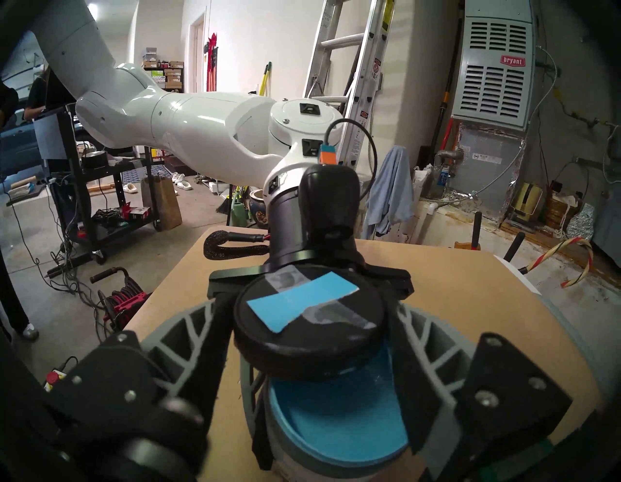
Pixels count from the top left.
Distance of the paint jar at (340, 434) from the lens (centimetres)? About 7.8 cm
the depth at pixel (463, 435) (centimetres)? About 4.2 cm
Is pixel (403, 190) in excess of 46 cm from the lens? Yes
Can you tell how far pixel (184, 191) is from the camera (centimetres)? About 295.8 cm
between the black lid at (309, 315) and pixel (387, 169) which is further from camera Pixel (387, 169)
